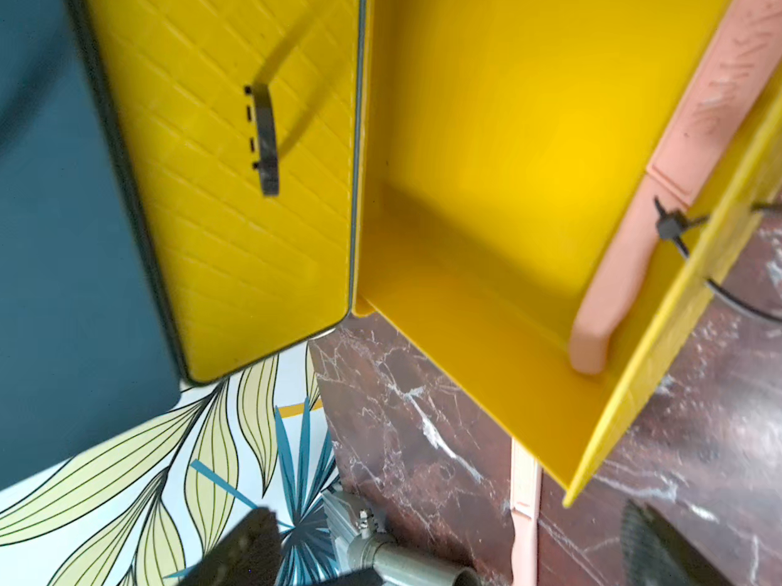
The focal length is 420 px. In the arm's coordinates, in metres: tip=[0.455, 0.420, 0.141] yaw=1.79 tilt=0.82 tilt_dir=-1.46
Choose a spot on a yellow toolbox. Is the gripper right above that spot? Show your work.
Yellow toolbox: at (490, 49)
Going straight down, the gripper lands at: (671, 339)
Error right in the picture ≈ -0.093 m
Error up in the picture ≈ 0.104 m
Picture right, in the arm's axes = (cos(yaw), sin(yaw)) = (cos(1.79), sin(1.79)) = (-0.217, 0.976)
Picture up, in the arm's axes = (-sin(yaw), cos(yaw)) = (-0.976, -0.217)
Move = error right * picture right + error up * picture up = -0.093 * (-0.217, 0.976) + 0.104 * (-0.976, -0.217) = (-0.081, -0.113) m
New position = tip + move = (0.455, 0.420) + (-0.081, -0.113) = (0.374, 0.307) m
Length of the move = sqrt((-0.081)^2 + (-0.113)^2) = 0.139 m
Lined up (within 0.02 m)? 0.139 >= 0.02, so no
